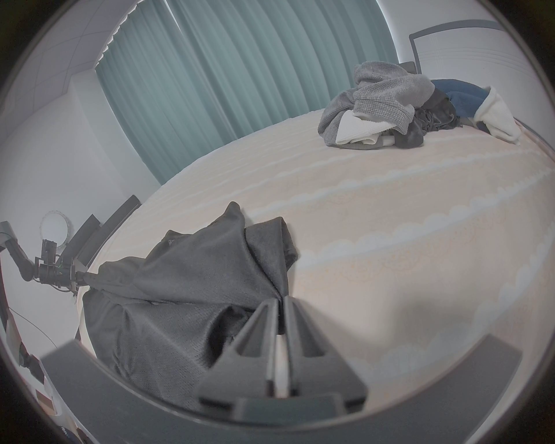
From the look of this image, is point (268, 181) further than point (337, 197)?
Yes

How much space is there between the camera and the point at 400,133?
156mm

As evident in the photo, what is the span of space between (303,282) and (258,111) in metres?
1.542

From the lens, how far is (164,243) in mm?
182

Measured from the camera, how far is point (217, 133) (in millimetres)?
1402

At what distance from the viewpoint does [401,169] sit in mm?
137

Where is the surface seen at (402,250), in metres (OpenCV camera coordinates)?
(0.085, 0.019, 0.082)

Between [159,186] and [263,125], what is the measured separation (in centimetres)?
196.0

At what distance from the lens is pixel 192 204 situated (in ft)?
1.003

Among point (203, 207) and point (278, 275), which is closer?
point (278, 275)

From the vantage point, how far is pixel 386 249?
0.290ft

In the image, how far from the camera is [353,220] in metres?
0.117

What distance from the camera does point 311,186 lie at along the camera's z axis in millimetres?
175

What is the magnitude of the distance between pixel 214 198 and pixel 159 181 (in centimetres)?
258.2

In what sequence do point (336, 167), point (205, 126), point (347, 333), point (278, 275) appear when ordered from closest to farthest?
point (347, 333) < point (278, 275) < point (336, 167) < point (205, 126)

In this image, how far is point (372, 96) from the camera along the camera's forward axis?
0.145 metres

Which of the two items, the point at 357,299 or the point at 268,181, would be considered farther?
the point at 268,181

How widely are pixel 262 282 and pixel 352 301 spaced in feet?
0.192

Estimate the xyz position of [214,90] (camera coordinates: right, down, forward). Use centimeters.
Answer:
(-60.5, -126.3, 108.0)

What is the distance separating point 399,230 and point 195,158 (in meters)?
2.075

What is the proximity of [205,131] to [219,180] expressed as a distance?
4.975ft

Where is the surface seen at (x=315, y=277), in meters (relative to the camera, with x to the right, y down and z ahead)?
(0.026, 0.037, 0.096)

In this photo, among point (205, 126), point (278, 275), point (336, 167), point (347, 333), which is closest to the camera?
point (347, 333)
